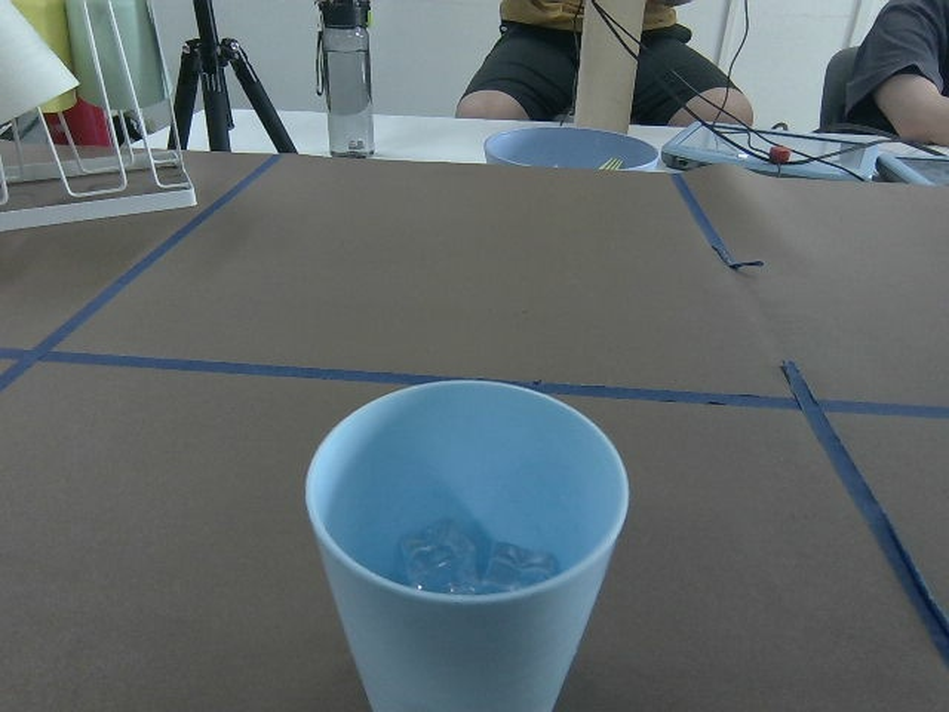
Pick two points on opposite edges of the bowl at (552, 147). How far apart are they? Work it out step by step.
Real span ≈ 19.8 cm
Edge pixels: (484, 144), (657, 150)
Span in the image = √((657 − 484)² + (150 − 144)²) = 173 px
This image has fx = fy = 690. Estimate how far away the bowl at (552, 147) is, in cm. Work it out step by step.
Distance = focal length × real span ÷ span in the image = 690 × 19.8 ÷ 173 = 79.0 cm
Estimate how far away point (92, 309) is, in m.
0.415
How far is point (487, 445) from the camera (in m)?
0.204
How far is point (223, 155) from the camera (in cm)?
70.3
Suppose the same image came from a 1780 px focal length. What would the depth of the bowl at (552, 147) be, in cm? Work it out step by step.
Distance = focal length × real span ÷ span in the image = 1780 × 19.8 ÷ 173 = 203.7 cm
